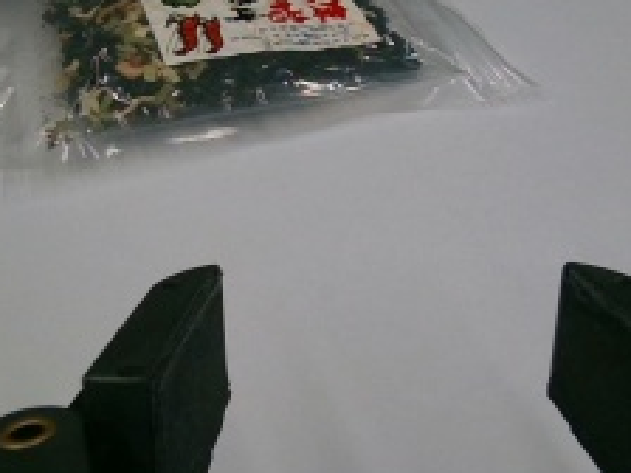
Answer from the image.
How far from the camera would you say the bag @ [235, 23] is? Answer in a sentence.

Seen from the camera, the bag @ [235, 23] lies at a depth of 340 mm.

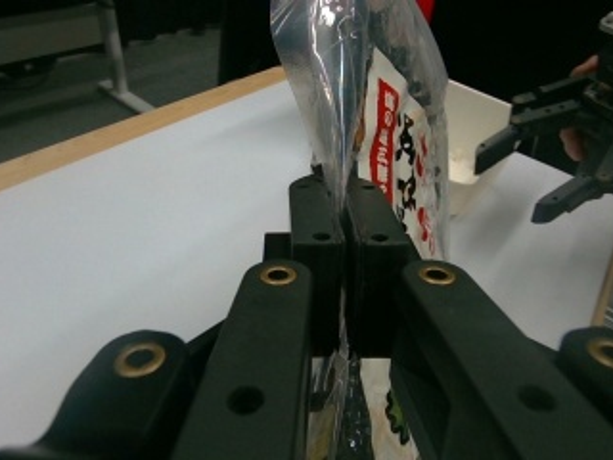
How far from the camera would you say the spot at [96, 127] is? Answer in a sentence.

Seen from the camera, the spot at [96, 127] lies at a depth of 1685 mm.

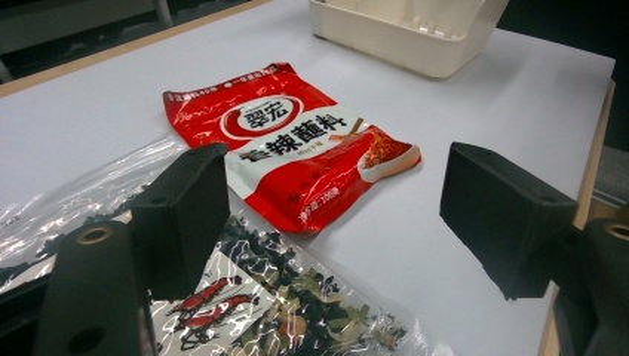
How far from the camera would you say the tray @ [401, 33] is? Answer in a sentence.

Seen from the camera, the tray @ [401, 33] lies at a depth of 364 mm.

